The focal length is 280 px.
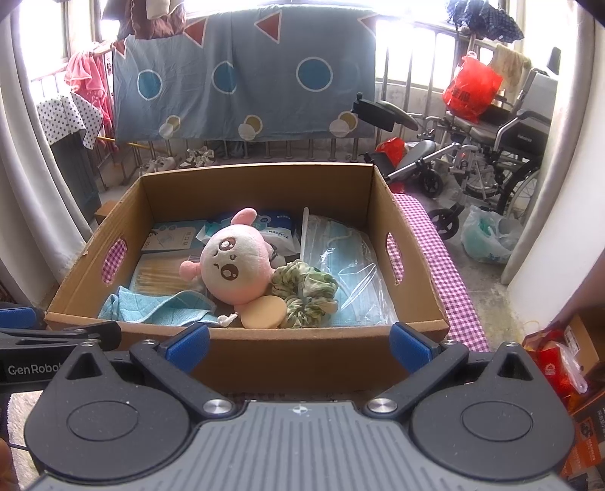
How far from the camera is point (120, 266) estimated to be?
0.34 metres

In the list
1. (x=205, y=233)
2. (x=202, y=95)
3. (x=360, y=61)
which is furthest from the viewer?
(x=202, y=95)

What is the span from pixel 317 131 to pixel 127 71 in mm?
1351

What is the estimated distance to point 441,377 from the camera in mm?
65

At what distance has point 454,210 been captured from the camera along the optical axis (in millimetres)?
1049

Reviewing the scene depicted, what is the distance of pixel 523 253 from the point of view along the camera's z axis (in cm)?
82.4

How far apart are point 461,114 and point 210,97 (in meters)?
1.39

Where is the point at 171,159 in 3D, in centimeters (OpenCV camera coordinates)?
(-86.5, -65.8, 167.9)

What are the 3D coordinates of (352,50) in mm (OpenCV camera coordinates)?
(282, -1149, 1243)

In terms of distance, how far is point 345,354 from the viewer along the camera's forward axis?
0.673 ft

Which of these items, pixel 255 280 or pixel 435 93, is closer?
pixel 255 280

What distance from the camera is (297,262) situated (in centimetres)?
33.6

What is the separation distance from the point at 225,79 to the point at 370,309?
162.3 cm

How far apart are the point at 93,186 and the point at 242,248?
60.45 inches

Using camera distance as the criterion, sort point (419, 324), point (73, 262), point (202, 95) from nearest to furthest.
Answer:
point (419, 324) → point (73, 262) → point (202, 95)

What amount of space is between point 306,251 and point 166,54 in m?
1.73

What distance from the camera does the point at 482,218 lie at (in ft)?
3.37

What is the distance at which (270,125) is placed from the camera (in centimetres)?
159.3

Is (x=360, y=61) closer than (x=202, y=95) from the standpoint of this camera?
Yes

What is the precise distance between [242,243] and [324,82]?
147.6 cm

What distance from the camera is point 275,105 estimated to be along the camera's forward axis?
4.945 feet

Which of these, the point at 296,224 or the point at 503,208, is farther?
the point at 503,208

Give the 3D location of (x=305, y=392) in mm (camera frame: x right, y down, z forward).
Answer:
(4, 133, 258)
